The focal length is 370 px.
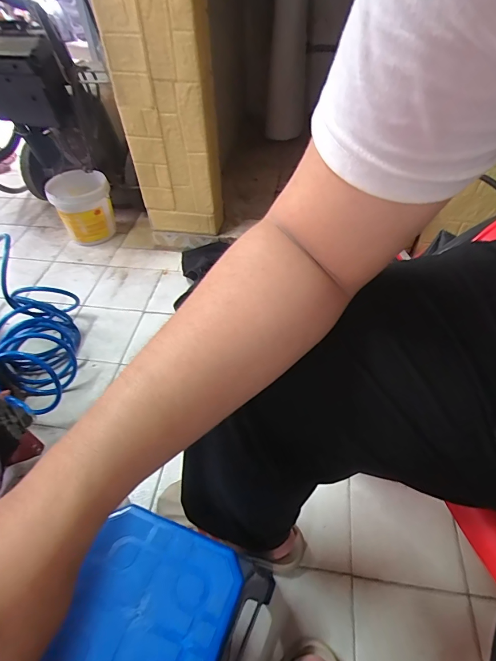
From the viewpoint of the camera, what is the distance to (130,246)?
4.605 feet

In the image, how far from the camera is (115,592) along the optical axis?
45.0cm

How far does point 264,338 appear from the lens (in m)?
0.243

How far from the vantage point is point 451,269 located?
290mm

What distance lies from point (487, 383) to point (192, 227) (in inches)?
44.36

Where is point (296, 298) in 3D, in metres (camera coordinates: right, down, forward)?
(0.033, -0.022, 0.249)

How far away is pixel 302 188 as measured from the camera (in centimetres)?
25.0

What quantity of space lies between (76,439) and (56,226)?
1.529 metres

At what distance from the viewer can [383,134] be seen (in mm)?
189

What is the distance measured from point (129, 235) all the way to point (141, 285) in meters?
0.308

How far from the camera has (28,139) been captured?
1.312m

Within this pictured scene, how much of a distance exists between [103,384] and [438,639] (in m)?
0.877

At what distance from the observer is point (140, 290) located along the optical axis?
1.223 meters

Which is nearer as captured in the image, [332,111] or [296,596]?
[332,111]

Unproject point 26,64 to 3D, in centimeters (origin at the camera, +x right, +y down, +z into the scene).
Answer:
(-59.5, -71.6, 99.8)

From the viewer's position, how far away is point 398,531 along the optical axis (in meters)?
0.738

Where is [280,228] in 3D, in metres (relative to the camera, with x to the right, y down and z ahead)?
(0.024, -0.075, 0.275)

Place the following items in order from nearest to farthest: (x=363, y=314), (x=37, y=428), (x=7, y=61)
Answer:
(x=363, y=314)
(x=37, y=428)
(x=7, y=61)

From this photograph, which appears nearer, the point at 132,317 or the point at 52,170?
the point at 132,317

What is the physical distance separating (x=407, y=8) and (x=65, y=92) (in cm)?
127.7

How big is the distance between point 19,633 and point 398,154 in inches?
11.88

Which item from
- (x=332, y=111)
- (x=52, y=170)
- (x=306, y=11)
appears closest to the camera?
(x=332, y=111)
